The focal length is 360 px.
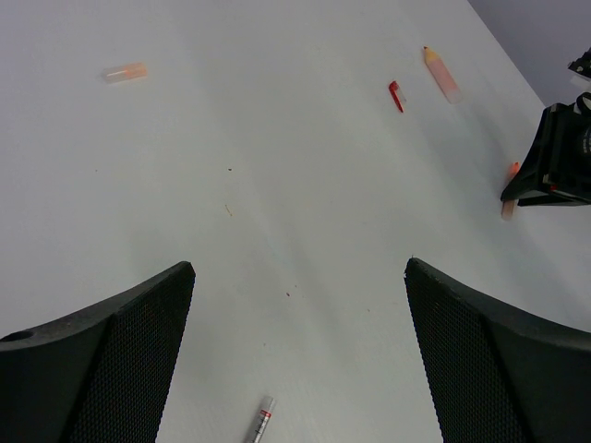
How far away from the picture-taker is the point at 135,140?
34.5 centimetres

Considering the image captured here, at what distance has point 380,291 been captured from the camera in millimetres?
365

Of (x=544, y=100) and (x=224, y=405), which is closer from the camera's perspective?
(x=224, y=405)

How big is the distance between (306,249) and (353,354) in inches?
4.21

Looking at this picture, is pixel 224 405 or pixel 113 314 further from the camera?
pixel 224 405

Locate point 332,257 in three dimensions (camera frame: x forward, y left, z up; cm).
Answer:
(36.3, -3.2, -3.4)

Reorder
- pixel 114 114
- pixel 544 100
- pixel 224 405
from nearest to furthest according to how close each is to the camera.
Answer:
pixel 224 405, pixel 114 114, pixel 544 100

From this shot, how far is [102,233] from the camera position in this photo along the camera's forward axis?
0.994ft

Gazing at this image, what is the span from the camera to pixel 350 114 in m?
0.449

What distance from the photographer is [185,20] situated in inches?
16.72

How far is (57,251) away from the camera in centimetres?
28.6

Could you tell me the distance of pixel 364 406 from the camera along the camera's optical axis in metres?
0.315

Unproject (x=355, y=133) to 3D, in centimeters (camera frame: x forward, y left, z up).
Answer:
(43.9, -6.6, 10.9)

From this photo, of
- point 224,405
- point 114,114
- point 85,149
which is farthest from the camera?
point 114,114

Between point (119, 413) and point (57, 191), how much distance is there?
27.7cm

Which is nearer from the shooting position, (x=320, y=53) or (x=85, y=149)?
(x=85, y=149)

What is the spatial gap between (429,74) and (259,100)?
0.926 feet

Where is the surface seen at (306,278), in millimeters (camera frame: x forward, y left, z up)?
(345, -5, -52)

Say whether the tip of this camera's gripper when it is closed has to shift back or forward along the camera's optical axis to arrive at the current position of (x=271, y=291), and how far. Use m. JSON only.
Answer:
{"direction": "forward", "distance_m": 0.180}

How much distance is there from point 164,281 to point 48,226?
0.770 ft

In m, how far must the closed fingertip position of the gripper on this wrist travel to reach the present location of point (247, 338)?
0.181

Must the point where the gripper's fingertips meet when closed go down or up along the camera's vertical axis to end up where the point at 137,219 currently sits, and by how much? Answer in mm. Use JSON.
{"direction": "up", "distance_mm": 22}

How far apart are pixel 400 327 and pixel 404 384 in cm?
5.2

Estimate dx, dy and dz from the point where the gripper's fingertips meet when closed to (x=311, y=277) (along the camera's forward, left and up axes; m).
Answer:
(0.198, -0.012, -0.033)

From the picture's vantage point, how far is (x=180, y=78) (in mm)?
390

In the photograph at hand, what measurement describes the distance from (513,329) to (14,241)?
1.107 ft

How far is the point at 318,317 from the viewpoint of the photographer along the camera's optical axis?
33.4 cm
